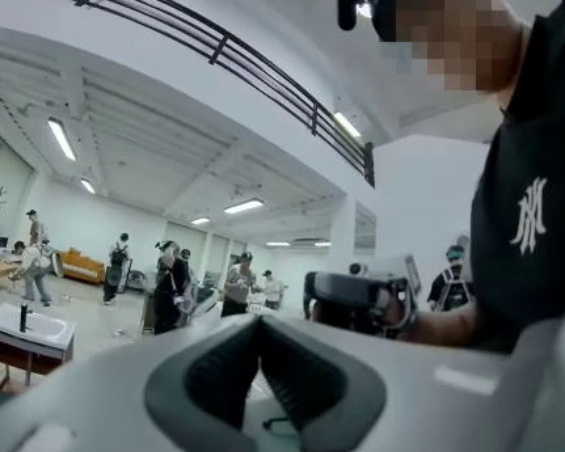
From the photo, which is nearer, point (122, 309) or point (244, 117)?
point (244, 117)

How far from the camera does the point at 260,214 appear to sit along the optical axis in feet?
15.718

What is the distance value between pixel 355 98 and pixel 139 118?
14.094 ft

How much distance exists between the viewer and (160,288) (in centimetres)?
186.3

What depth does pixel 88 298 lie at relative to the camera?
3.170 metres

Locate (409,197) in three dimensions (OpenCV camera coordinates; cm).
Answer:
(205.0, -44.2, 294.9)

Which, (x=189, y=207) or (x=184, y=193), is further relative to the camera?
(x=189, y=207)

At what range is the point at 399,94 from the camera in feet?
14.634

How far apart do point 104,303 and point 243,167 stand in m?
4.414

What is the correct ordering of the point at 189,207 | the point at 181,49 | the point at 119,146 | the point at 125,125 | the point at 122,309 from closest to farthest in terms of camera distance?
the point at 181,49
the point at 125,125
the point at 119,146
the point at 122,309
the point at 189,207

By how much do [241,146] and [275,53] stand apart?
77.48 inches

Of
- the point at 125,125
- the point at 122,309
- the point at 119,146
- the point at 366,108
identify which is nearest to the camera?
the point at 125,125

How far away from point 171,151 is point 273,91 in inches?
67.41

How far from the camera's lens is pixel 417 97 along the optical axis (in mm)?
4406

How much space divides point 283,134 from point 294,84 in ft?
3.777

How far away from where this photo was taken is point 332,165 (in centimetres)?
252.3

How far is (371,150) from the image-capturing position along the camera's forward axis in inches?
149.64

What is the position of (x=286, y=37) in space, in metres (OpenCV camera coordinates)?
(0.182, -3.314, 2.669)

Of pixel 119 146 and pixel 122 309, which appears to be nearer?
pixel 119 146

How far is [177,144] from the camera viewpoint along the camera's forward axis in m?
2.385

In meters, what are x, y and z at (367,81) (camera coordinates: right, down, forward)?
(2.219, -3.525, 4.123)

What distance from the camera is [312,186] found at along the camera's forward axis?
3.240 m

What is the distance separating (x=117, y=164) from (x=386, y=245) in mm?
5063
